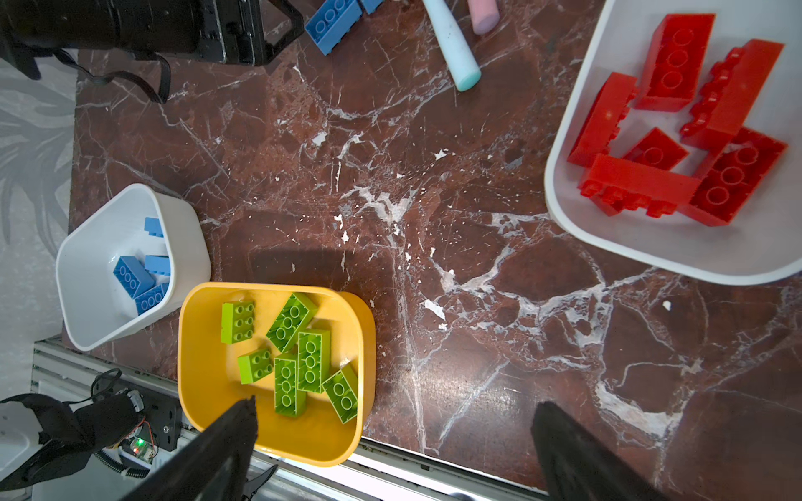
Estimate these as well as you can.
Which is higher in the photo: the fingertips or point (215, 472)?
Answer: The fingertips
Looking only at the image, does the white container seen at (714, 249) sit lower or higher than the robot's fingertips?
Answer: Higher
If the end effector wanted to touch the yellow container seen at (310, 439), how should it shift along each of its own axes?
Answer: Left by 8 centimeters, down by 22 centimeters and forward by 13 centimeters
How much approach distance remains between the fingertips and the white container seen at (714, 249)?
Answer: 14 centimeters
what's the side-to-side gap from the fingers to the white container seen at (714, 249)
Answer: Right by 26 centimeters
